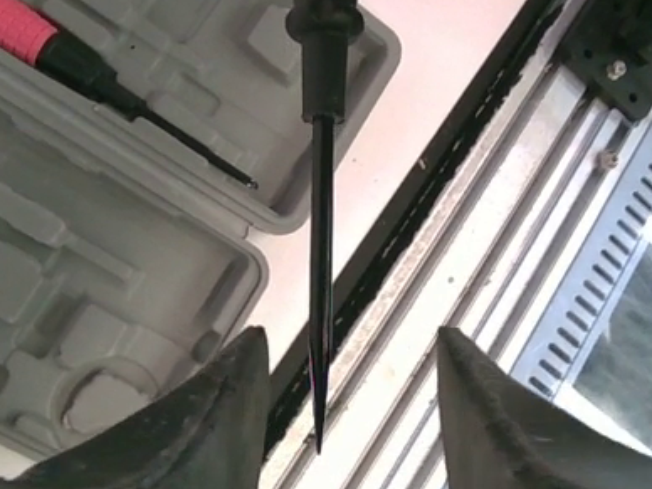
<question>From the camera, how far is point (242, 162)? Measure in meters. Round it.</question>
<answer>Its depth is about 0.32 m.</answer>
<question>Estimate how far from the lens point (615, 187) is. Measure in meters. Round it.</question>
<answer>I'd say 0.39 m.</answer>
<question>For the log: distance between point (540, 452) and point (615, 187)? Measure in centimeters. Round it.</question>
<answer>About 35 cm apart.</answer>
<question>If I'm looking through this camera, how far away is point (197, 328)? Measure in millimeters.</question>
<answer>Estimated at 304 mm.</answer>
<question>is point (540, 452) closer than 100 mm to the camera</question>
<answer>yes</answer>
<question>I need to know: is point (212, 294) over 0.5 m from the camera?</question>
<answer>no</answer>
